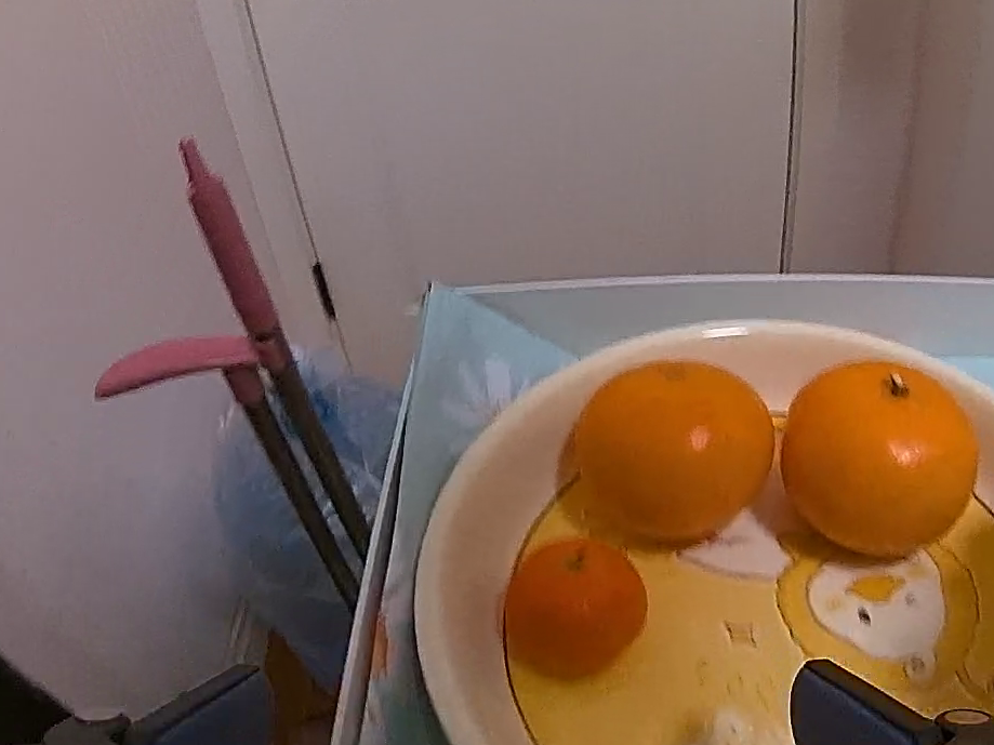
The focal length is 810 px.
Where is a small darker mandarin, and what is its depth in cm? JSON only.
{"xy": [577, 609], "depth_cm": 20.0}
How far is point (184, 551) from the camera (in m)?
0.95
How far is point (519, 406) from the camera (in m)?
0.25
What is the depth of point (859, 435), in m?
0.21
